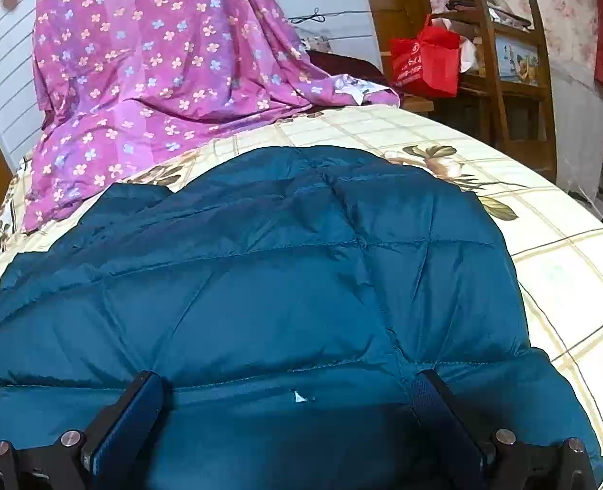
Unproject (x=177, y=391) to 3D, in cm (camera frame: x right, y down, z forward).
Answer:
(-5.2, 6.1, 10.5)

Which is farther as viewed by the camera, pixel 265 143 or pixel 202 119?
pixel 202 119

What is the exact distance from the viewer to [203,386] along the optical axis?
107mm

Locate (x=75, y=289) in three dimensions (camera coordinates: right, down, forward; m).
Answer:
(-0.121, 0.019, 0.123)

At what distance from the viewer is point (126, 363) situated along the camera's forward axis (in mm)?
106

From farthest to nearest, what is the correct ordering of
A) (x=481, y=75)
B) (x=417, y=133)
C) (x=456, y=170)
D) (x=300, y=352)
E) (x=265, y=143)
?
1. (x=481, y=75)
2. (x=265, y=143)
3. (x=417, y=133)
4. (x=456, y=170)
5. (x=300, y=352)

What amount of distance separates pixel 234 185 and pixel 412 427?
19.9 centimetres

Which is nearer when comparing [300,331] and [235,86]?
[300,331]

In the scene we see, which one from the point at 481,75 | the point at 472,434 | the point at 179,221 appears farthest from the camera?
the point at 481,75

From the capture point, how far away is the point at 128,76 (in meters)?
0.79

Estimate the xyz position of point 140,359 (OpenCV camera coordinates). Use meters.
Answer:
(-0.070, 0.048, 0.106)

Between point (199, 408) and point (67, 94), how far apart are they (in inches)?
46.78

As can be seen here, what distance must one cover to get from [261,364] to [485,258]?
11.0 centimetres

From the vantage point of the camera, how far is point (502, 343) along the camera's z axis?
10.4 centimetres

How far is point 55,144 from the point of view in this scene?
66.1cm

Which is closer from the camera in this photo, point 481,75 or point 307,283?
point 307,283

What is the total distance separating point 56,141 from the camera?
2.186 feet

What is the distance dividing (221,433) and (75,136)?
38.87 inches

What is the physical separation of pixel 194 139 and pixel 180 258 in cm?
88.0

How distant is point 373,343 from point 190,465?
0.278 feet

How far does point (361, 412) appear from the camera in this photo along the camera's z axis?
0.311 feet

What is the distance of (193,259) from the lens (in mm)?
131

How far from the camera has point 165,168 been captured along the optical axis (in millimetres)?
621
